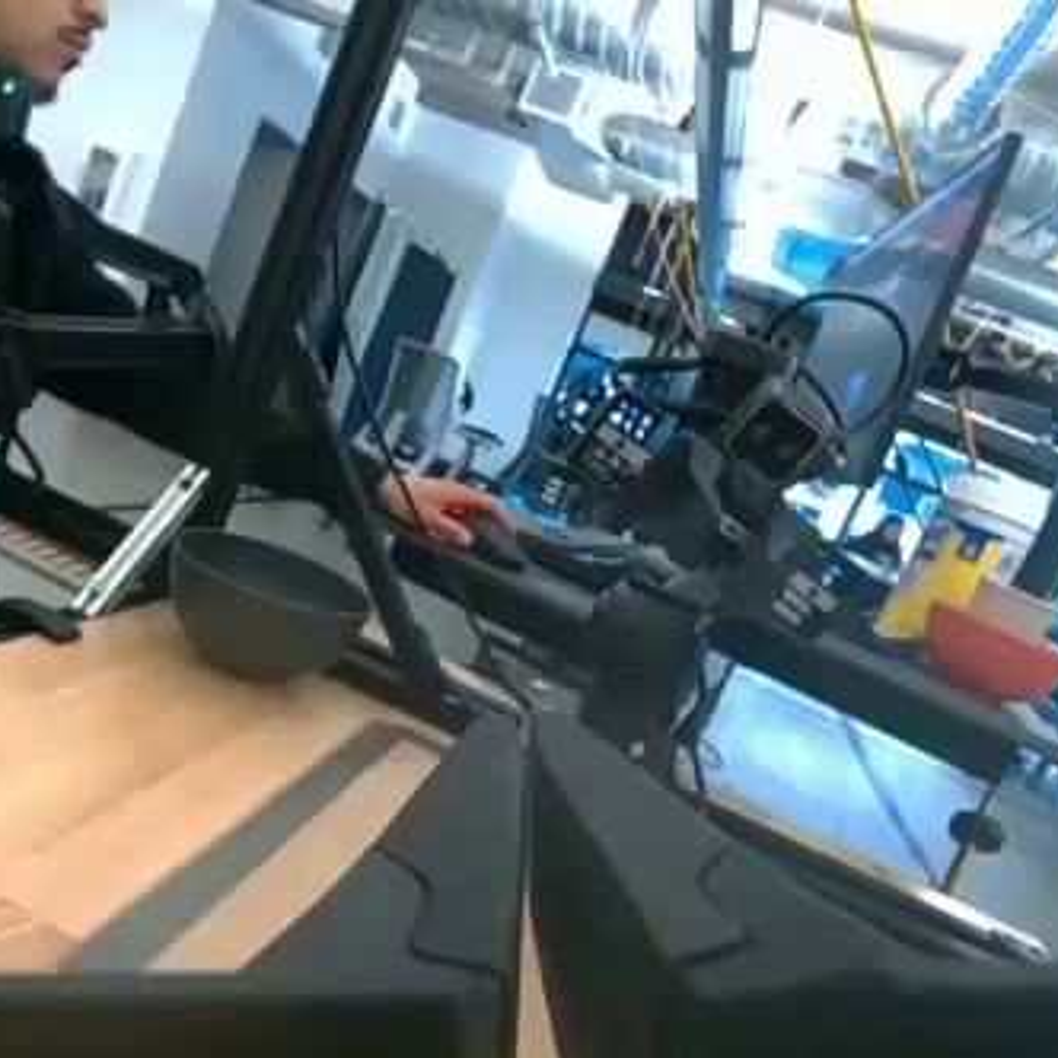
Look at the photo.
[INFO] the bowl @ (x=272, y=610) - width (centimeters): 13.2
